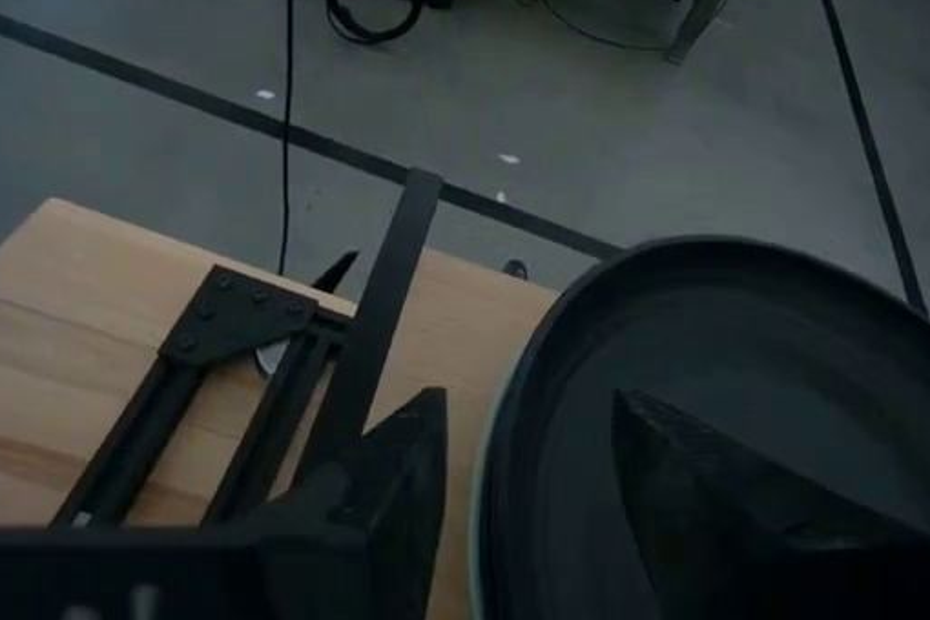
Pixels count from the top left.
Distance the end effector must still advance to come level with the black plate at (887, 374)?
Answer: Something like 7.1 centimetres.
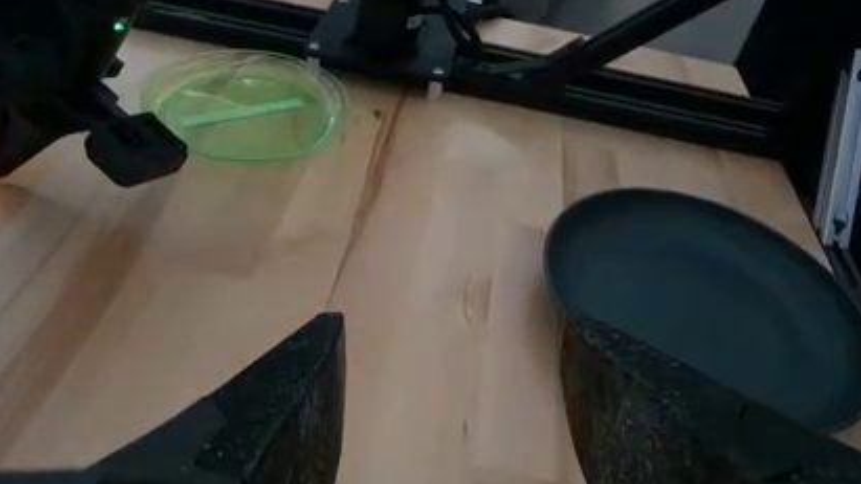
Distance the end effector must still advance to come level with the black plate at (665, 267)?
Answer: Something like 31.8 centimetres.
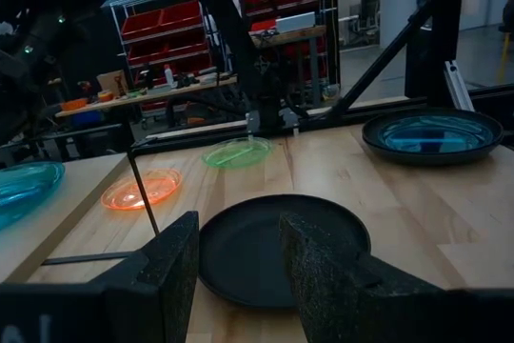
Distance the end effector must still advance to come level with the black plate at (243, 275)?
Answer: Something like 18.2 centimetres.
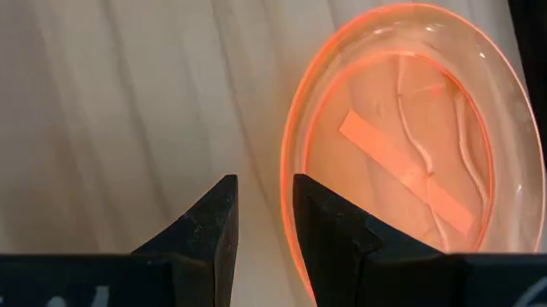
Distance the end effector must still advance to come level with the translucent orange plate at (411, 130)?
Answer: Something like 5.7 centimetres.
